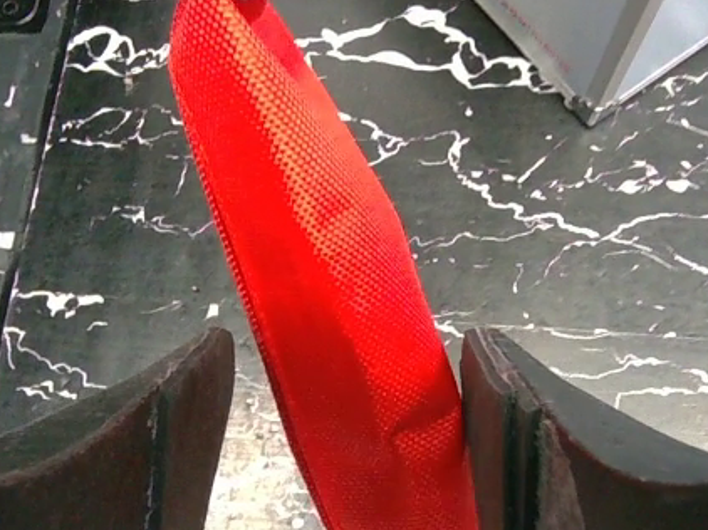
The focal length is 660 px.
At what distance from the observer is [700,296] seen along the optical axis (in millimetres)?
277

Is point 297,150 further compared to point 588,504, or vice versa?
point 297,150

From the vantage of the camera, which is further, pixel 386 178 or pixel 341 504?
pixel 386 178

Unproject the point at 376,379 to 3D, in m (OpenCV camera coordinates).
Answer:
(0.004, 0.021, 0.122)

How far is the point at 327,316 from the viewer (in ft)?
0.392

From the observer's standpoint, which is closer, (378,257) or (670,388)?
(378,257)

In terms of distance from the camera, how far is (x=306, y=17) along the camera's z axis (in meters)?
0.336

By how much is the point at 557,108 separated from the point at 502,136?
0.099 feet

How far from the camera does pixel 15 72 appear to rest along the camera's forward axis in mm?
348

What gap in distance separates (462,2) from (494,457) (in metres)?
0.275

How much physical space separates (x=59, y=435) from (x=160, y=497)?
0.062ft

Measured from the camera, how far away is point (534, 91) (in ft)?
1.023

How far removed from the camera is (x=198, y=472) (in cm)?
11.8

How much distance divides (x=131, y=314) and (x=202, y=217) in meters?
0.054

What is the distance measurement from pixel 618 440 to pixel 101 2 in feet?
1.172

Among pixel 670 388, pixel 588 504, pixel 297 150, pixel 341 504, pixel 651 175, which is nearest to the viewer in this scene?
pixel 588 504

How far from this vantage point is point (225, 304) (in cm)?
29.9

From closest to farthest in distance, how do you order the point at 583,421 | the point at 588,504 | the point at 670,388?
the point at 588,504, the point at 583,421, the point at 670,388

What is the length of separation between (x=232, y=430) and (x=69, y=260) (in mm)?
113

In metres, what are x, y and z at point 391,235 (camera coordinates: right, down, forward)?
(0.007, -0.006, 0.124)

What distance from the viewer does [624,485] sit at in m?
0.057

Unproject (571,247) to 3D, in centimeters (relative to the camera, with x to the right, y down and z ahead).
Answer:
(9.6, -0.8, 28.9)

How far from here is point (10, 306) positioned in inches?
12.22
